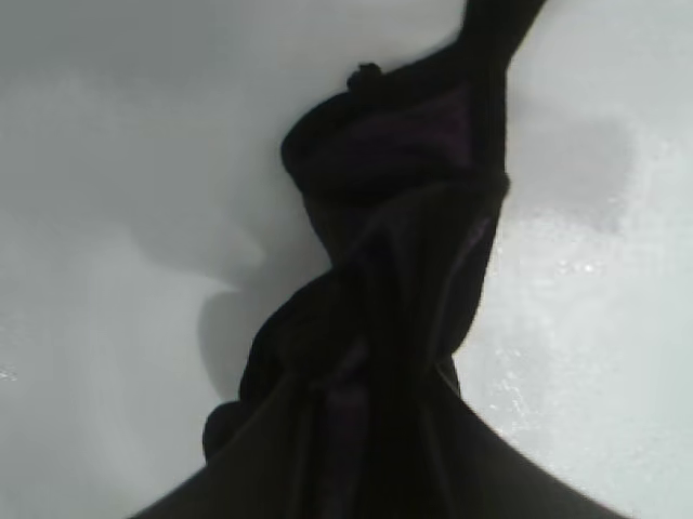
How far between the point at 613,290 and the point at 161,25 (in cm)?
12.8

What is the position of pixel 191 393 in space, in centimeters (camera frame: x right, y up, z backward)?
(-4.9, -4.5, -17.1)

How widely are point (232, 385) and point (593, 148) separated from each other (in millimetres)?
119

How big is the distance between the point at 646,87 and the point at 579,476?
111 mm

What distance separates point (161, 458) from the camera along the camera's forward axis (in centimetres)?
18.3

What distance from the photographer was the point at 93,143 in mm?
144

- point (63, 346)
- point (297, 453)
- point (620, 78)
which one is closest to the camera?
point (297, 453)

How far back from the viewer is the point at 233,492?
0.069 m

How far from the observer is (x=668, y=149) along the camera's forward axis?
0.128 metres

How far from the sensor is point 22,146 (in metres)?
0.147

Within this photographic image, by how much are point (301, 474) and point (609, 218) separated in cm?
9.9

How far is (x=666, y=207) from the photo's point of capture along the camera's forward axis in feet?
0.436

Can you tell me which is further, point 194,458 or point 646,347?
point 194,458

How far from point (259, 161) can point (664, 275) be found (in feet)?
0.344

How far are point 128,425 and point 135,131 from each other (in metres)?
0.096

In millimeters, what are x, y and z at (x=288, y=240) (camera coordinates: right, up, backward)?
(-16, 2, -147)

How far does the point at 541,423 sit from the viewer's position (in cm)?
15.9

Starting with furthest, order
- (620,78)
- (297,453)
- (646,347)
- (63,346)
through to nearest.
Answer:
(63,346) > (646,347) > (620,78) > (297,453)

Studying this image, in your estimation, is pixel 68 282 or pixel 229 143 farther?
pixel 68 282

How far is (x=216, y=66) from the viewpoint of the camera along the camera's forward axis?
0.437 feet

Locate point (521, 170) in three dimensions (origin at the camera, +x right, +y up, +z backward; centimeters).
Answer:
(4.1, 1.8, -13.3)

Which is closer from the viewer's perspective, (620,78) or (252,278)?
(620,78)

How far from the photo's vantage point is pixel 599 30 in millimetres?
122
